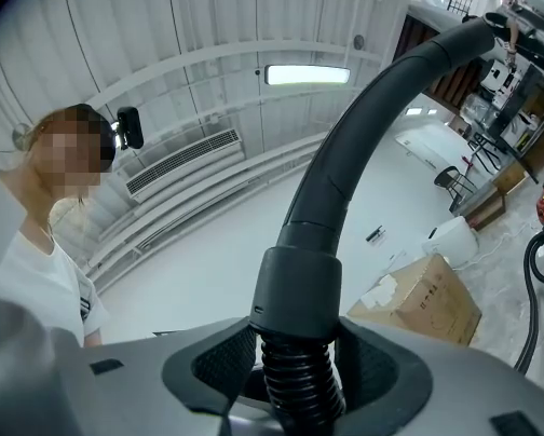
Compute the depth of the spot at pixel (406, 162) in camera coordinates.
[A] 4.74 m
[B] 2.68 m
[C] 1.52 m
[B] 2.68 m
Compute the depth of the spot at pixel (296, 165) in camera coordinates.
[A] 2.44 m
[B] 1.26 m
[A] 2.44 m
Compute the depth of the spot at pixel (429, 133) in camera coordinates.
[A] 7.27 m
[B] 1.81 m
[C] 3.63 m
[C] 3.63 m
